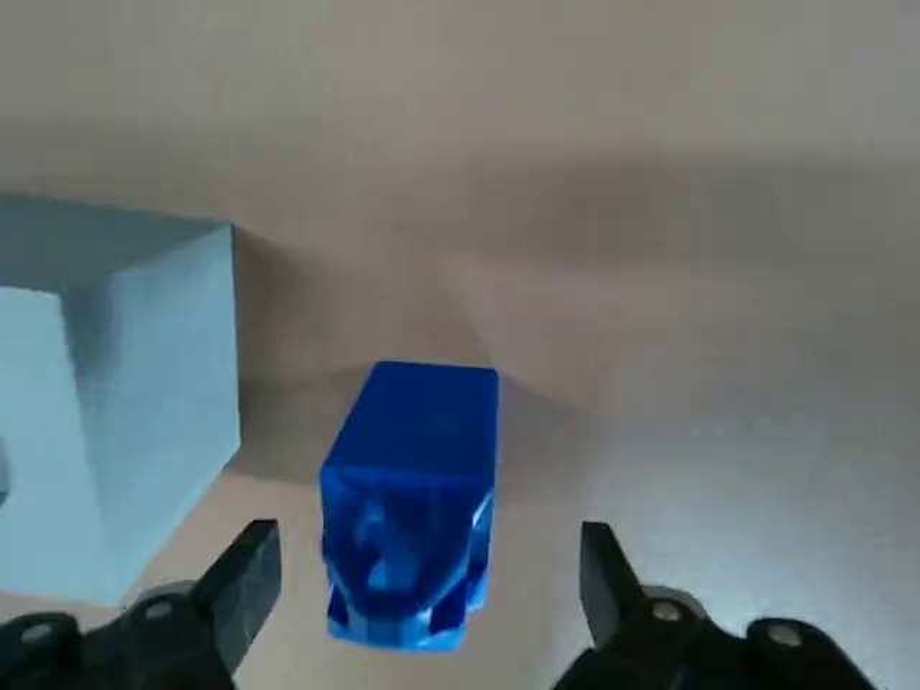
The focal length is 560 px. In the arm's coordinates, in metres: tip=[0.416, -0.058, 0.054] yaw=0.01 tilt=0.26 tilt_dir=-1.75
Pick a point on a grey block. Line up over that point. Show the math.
Grey block: pixel (108, 403)
Spot straight below the gripper: (432, 533)
Gap right in the image ≈ -0.078 m
Gap up in the image ≈ 0.044 m
Image right, in the arm's axes = (cos(yaw), sin(yaw)) = (cos(0.01), sin(0.01)) = (1.000, 0.010)
Image up, in the arm's axes = (-sin(yaw), cos(yaw)) = (-0.010, 1.000)
Move = gap right · image right + gap up · image up = -0.078 · (1.000, 0.010) + 0.044 · (-0.010, 1.000) = (-0.078, 0.043) m
Target = tip + move = (0.416, -0.058) + (-0.078, 0.043) = (0.338, -0.015) m
Distance to move = √((-0.078)² + 0.043²) = 0.089 m
Lined up before moving (within 0.02 m)? 0.089 ≥ 0.02, so no
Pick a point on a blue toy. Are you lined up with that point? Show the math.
Blue toy: pixel (408, 496)
Spot straight below the gripper: (432, 533)
Gap right in the image ≈ -0.004 m
Gap up in the image ≈ 0.021 m
Image right, in the arm's axes = (cos(yaw), sin(yaw)) = (cos(0.01), sin(0.01)) = (1.000, 0.010)
Image up, in the arm's axes = (-sin(yaw), cos(yaw)) = (-0.010, 1.000)
Move = gap right · image right + gap up · image up = -0.004 · (1.000, 0.010) + 0.021 · (-0.010, 1.000) = (-0.004, 0.021) m
Target = tip + move = (0.416, -0.058) + (-0.004, 0.021) = (0.412, -0.037) m
Distance to move = √((-0.004)² + 0.021²) = 0.021 m
Lined up (within 0.02 m)? 0.021 ≥ 0.02, so no
